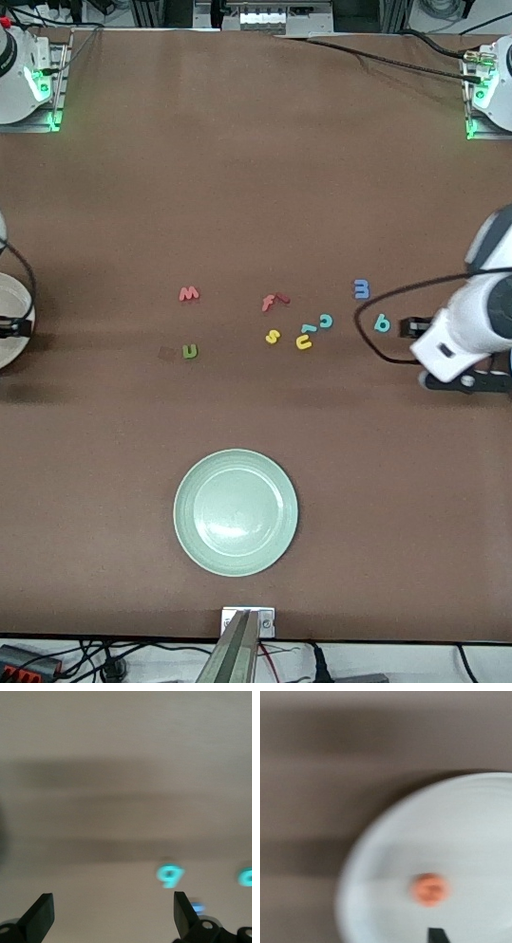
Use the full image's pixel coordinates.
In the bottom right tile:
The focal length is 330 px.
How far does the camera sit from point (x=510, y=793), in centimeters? About 22.8 cm from the camera.
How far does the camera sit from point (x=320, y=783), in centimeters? About 22.3 cm from the camera.
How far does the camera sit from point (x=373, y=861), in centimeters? About 24.0 cm from the camera.
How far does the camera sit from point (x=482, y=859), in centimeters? About 25.3 cm from the camera.
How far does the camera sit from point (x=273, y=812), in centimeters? About 22.8 cm from the camera.
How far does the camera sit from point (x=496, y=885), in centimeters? About 26.3 cm from the camera.
